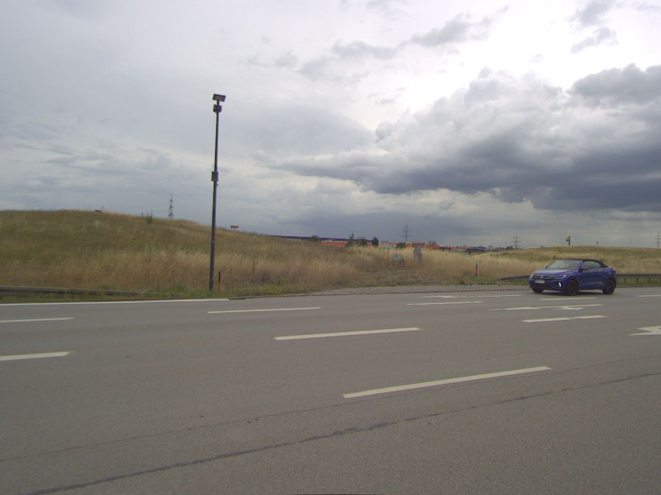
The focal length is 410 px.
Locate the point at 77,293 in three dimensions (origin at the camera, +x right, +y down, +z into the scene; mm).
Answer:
(-7831, 1368, 12731)

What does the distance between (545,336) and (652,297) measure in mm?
11190

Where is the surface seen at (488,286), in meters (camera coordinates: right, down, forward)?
(7.49, 1.77, 19.05)

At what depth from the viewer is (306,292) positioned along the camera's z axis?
1501 cm

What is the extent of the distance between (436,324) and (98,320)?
6.97 m

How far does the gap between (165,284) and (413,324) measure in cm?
1143

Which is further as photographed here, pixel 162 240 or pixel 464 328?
pixel 162 240

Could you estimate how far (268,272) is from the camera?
2005 cm

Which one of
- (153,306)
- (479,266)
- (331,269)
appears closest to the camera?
(153,306)

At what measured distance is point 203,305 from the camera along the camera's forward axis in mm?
10809

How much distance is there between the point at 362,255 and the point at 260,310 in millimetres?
20715

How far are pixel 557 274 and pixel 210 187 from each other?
14938 mm

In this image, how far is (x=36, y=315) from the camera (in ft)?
29.6

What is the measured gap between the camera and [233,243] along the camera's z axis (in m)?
29.6

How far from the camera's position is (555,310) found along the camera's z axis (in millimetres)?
10840

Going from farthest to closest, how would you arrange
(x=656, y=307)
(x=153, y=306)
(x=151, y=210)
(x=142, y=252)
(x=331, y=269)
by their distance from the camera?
1. (x=151, y=210)
2. (x=331, y=269)
3. (x=142, y=252)
4. (x=656, y=307)
5. (x=153, y=306)

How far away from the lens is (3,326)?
7.80 metres

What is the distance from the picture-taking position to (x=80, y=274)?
1690 cm

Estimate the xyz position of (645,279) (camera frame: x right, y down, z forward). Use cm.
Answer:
(1951, 190, 2484)

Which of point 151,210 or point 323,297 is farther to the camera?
point 151,210

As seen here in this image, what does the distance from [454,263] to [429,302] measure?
1538cm

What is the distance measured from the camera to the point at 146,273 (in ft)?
57.6

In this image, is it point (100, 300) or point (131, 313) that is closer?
point (131, 313)
